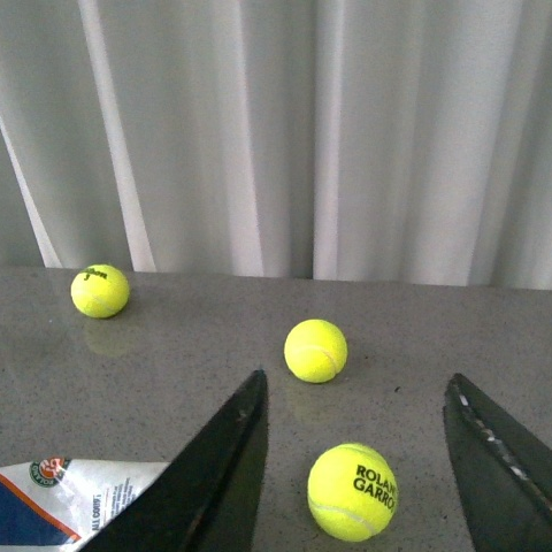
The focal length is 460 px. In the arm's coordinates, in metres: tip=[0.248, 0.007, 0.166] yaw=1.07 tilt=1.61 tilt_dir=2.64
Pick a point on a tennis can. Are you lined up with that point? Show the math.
Tennis can: at (46, 503)
Going straight down, the gripper lands: below the image
Error right in the image ≈ -0.192 m
Error up in the image ≈ 0.121 m
Image right, in the arm's axes = (cos(yaw), sin(yaw)) = (cos(1.07), sin(1.07)) = (0.480, 0.877)
Image up, in the arm's axes = (-sin(yaw), cos(yaw)) = (-0.877, 0.480)
Move = error right × image right + error up × image up = -0.192 × (0.480, 0.877) + 0.121 × (-0.877, 0.480) = (-0.198, -0.110) m
Goal = tip + move = (0.248, 0.007) + (-0.198, -0.110) = (0.050, -0.103) m
Distance to move = √((-0.198)² + (-0.110)²) = 0.227 m
Lined up (within 0.02 m)? 0.227 ≥ 0.02, so no
